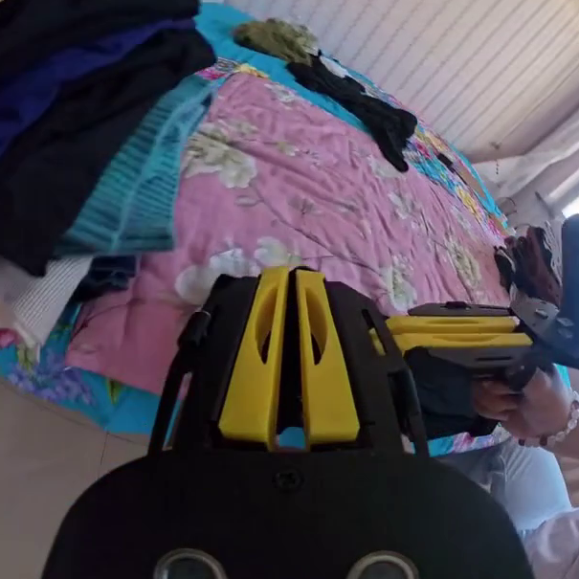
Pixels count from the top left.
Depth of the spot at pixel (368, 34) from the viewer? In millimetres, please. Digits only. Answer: 1181
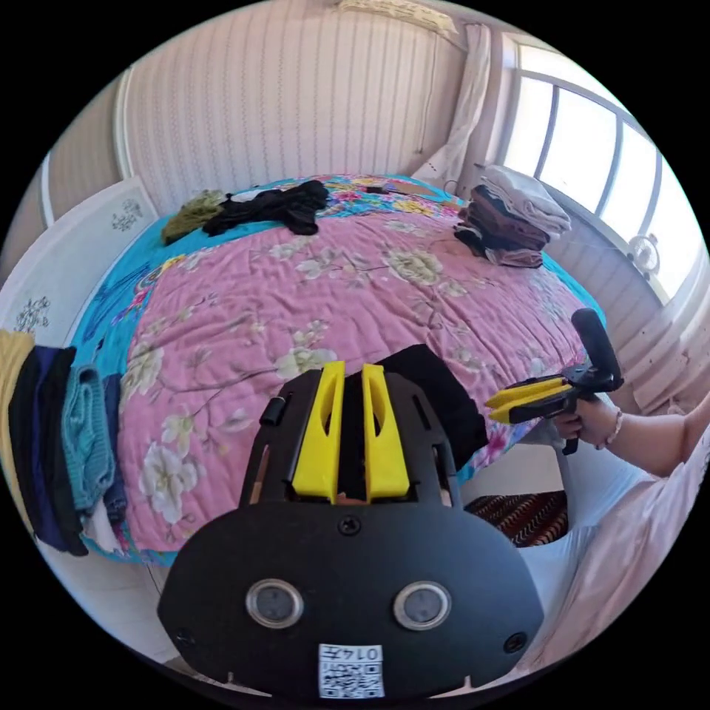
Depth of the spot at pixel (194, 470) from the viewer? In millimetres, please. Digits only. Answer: 218
